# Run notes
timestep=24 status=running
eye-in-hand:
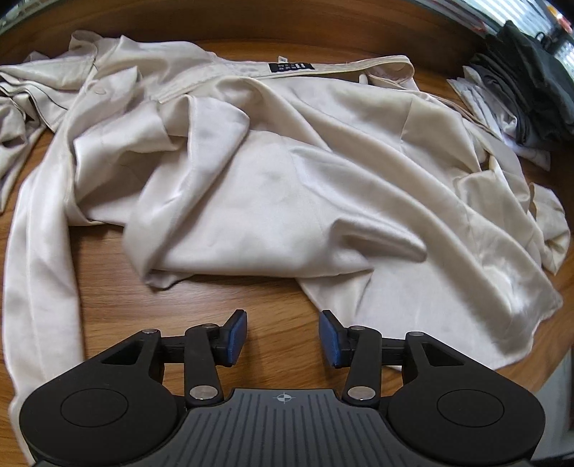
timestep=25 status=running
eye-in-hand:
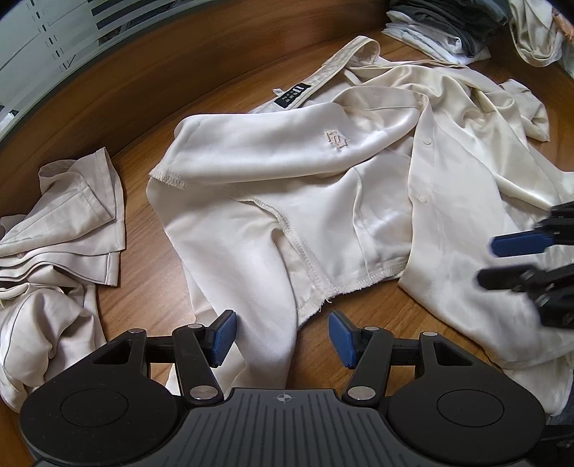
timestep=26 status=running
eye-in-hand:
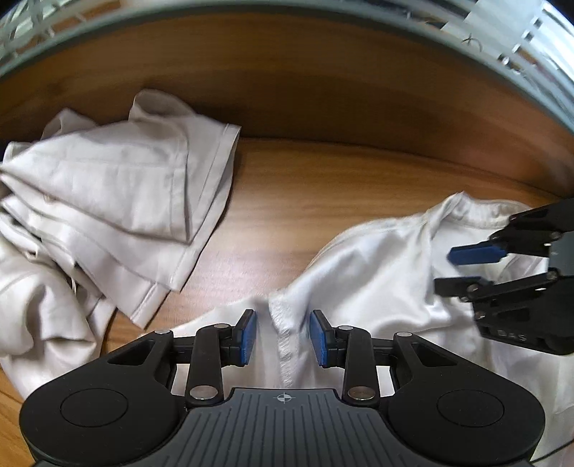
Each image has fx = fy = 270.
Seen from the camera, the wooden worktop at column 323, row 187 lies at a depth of 0.226 m.
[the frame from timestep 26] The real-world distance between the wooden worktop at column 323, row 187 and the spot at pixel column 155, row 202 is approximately 0.138 m.
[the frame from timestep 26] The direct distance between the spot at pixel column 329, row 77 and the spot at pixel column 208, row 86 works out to 0.095 m.
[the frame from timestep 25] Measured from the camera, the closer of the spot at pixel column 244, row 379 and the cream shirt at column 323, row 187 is the spot at pixel column 244, row 379.
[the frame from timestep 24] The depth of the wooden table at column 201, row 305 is 0.177 m.
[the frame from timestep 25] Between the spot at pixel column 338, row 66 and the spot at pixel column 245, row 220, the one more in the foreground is the spot at pixel column 245, row 220.
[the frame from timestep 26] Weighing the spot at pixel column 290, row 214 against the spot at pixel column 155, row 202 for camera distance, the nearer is the spot at pixel column 155, row 202.
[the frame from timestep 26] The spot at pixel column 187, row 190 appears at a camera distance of 0.190 m.
